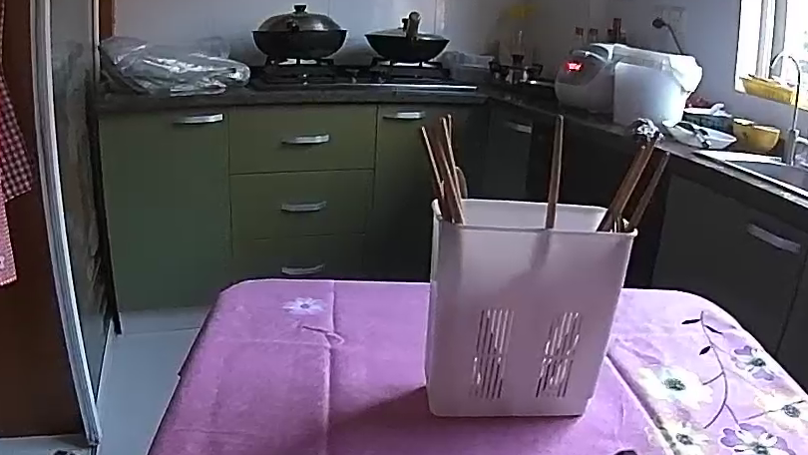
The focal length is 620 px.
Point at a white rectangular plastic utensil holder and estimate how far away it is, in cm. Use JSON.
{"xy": [525, 298], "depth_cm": 41.6}
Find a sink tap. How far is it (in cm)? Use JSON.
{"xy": [790, 141], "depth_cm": 123.6}
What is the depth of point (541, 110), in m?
1.69
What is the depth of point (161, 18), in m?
2.07
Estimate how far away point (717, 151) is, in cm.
126.0
